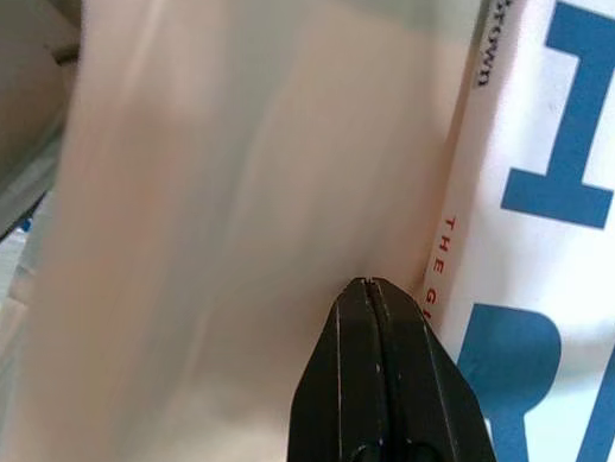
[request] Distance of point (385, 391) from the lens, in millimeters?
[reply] I'd estimate 71 millimeters.
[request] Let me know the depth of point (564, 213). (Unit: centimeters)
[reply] 9 centimeters, roughly.
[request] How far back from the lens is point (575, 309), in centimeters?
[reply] 9 centimeters from the camera.
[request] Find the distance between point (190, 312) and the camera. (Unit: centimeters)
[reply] Roughly 10 centimeters.
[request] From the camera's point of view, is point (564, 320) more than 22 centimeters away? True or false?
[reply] False
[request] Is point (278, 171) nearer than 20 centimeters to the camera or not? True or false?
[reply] True
